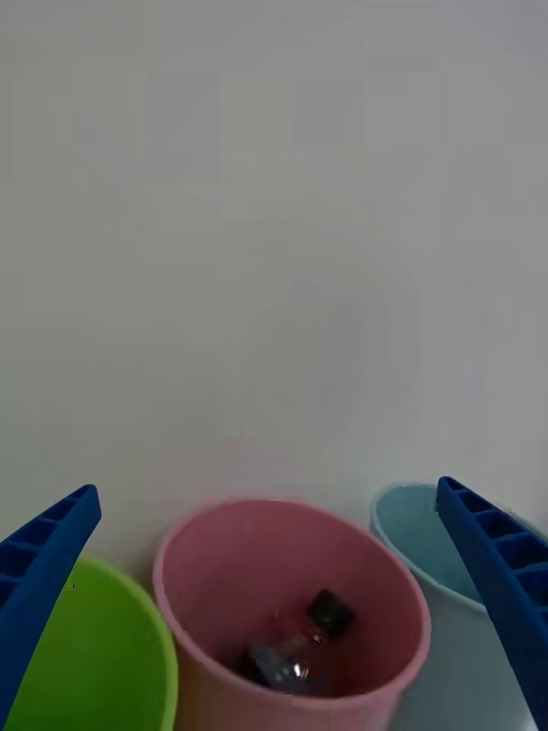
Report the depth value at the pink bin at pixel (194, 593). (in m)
~0.314 m.
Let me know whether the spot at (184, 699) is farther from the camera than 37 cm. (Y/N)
N.
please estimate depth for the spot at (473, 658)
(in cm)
~28.8 cm.
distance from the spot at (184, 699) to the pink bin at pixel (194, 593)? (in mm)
~96 mm.
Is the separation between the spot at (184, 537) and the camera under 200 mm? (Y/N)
N.
